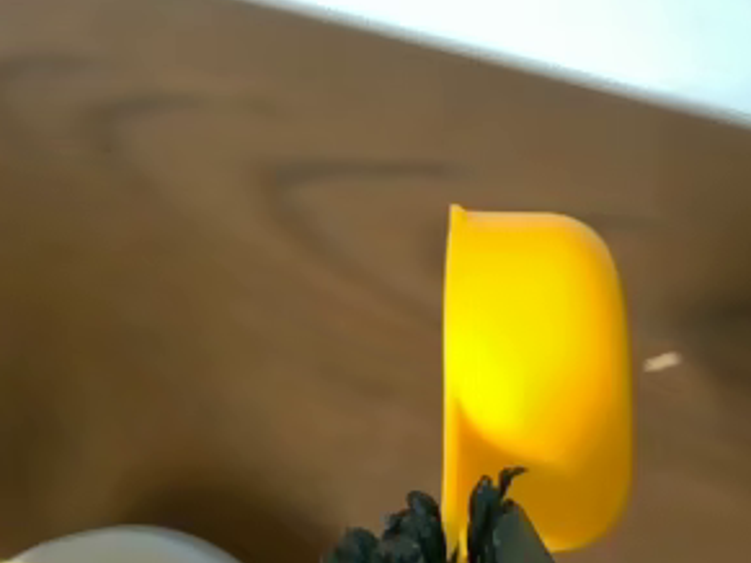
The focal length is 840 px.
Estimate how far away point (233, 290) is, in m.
0.376
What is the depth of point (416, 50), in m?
0.428
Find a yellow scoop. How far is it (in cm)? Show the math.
Pixel: (535, 370)
Opposite edges: (443, 378), (627, 381)
Apparent size = √((627 − 443)² + (381 − 378)²) = 184 px
Physical size ≈ 2.9 cm
Distance from the camera = focal length × physical size ÷ apparent size = 840 × 2.9 ÷ 184 = 13.2 cm
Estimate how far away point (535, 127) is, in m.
0.392
